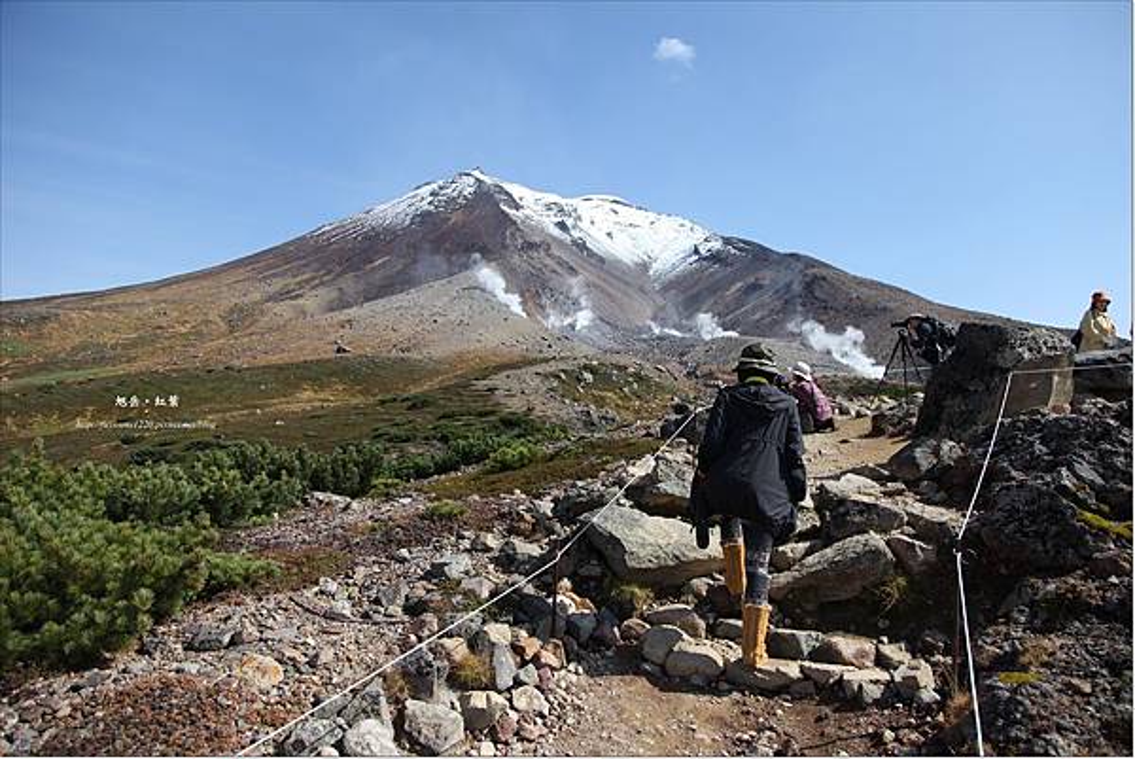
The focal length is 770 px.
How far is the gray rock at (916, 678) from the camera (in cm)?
535.5
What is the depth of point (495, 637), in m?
6.055
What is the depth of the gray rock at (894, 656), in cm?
581.2
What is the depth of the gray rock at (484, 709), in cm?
525.8
